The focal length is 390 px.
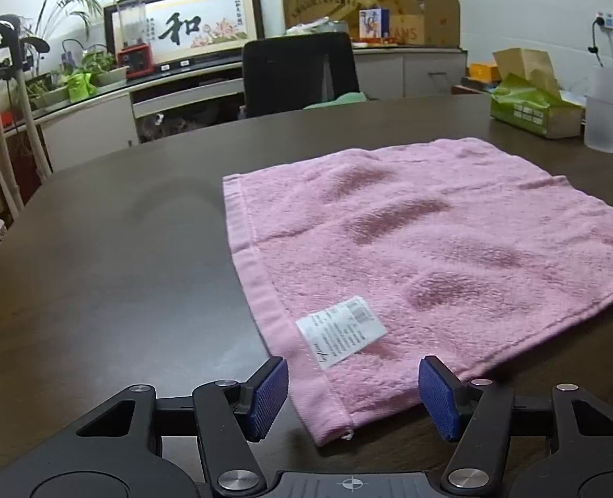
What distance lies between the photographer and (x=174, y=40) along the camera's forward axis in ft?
5.847

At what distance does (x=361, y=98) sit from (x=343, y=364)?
1.333 metres

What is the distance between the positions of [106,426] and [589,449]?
11.0 cm

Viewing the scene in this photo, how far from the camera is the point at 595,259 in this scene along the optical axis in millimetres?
219

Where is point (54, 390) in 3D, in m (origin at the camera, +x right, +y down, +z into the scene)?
(-0.149, 0.077, 0.179)

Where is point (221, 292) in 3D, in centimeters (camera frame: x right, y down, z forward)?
(-5.4, 2.7, 24.3)

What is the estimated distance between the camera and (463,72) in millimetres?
1795

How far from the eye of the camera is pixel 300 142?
1.663 ft

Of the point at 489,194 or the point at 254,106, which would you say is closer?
the point at 489,194

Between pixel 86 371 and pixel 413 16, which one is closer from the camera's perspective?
pixel 86 371

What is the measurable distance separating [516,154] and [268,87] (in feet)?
3.797

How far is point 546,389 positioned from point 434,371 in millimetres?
81

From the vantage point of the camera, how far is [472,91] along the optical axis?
137.7 centimetres

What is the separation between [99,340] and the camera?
213 millimetres

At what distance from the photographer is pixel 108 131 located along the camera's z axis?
1.408 meters

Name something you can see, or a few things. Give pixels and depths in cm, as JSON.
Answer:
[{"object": "dark table", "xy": [83, 284], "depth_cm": 27.0}, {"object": "pink towel", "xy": [429, 253], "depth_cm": 24.5}]

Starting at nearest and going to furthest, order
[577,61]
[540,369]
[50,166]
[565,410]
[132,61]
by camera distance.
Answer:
1. [565,410]
2. [540,369]
3. [577,61]
4. [50,166]
5. [132,61]

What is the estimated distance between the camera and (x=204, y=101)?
166.6cm
